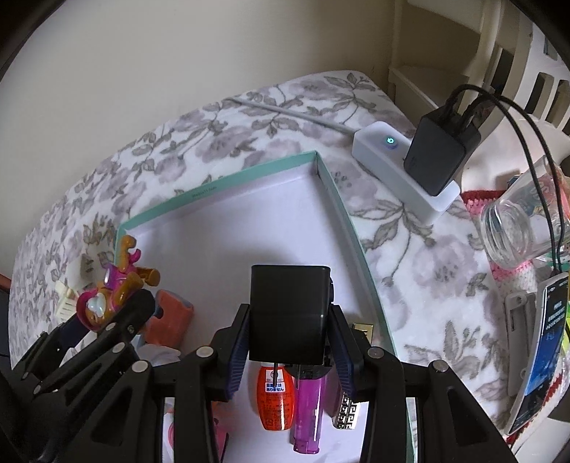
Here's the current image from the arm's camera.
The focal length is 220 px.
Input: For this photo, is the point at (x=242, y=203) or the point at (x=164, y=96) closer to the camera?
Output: the point at (x=242, y=203)
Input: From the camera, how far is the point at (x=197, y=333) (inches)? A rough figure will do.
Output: approx. 7 inches
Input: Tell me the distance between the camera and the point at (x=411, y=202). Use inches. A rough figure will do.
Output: approx. 7 inches
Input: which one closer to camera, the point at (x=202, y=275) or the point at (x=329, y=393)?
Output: the point at (x=329, y=393)
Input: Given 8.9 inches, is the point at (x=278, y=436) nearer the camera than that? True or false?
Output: true
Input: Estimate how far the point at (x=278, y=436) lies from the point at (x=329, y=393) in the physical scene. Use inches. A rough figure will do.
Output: approx. 2 inches
